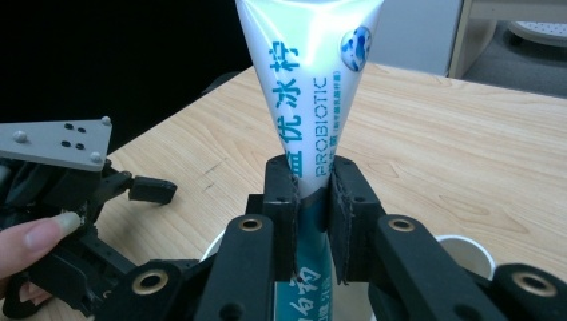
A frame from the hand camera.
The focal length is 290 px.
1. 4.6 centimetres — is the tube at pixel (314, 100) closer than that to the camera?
No
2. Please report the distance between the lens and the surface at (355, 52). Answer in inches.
3.2 inches or so.
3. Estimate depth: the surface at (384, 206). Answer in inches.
That's 9.6 inches.
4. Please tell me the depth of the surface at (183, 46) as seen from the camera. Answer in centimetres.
Depth: 134.1 centimetres.
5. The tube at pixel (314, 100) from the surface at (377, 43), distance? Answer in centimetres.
Around 146.6 centimetres.
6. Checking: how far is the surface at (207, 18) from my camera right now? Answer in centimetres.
Around 136.6 centimetres.
